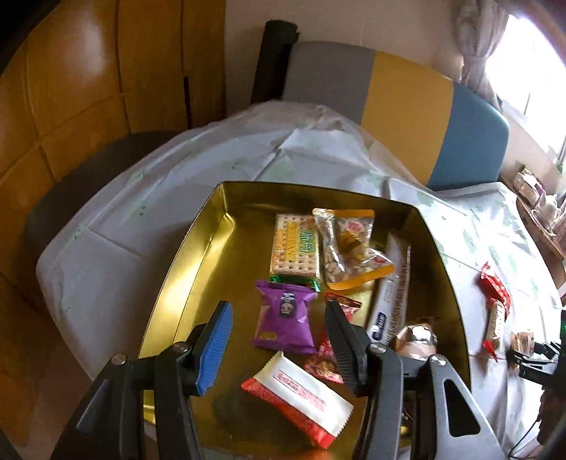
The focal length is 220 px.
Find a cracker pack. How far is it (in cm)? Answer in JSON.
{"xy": [295, 245], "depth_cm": 23.4}
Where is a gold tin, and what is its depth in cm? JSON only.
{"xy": [198, 268], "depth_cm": 24.0}
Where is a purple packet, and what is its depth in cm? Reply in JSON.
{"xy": [286, 321], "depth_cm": 17.7}
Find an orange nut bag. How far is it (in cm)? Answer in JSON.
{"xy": [350, 248], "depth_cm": 23.1}
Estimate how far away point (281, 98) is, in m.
0.870
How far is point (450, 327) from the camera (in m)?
0.158
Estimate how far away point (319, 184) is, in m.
0.362
